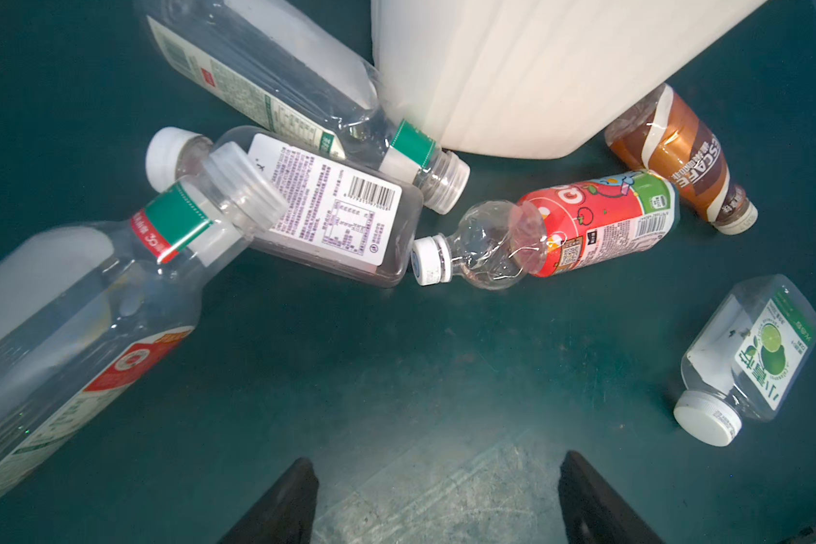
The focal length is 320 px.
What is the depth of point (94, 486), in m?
0.180
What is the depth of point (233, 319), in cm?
21.2
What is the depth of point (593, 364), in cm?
27.3
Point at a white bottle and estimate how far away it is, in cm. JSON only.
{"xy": [746, 357], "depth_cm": 26.5}
